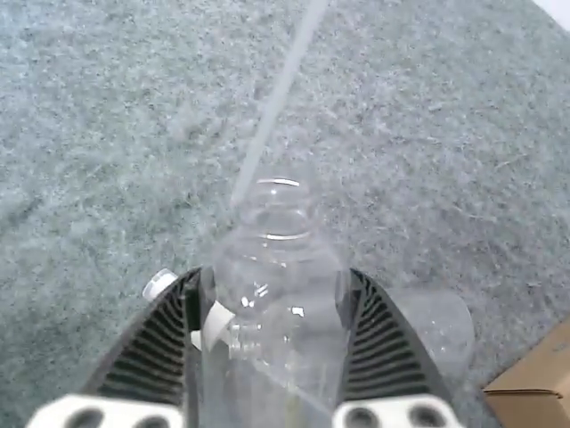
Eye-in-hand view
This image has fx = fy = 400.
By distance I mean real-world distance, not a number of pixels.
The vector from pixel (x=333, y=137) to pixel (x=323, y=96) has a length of 3 centimetres.
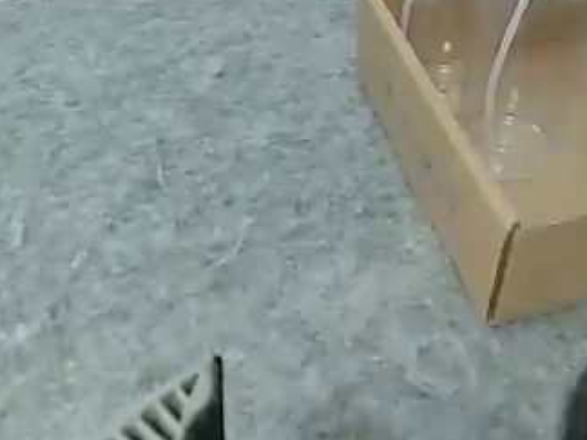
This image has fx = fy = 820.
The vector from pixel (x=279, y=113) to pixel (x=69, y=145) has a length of 8 centimetres.
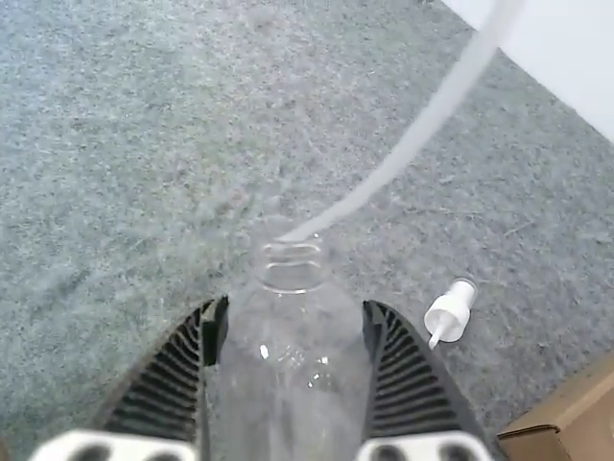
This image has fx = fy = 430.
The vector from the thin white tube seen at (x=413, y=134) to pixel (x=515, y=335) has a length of 16 centimetres.
